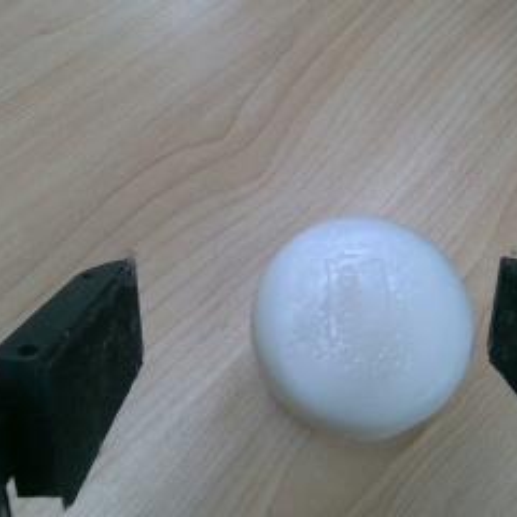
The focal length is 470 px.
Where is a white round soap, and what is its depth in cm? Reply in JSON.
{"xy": [362, 326], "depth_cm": 12.9}
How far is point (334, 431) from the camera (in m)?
0.127
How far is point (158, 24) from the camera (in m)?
0.223
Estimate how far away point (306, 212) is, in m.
0.183
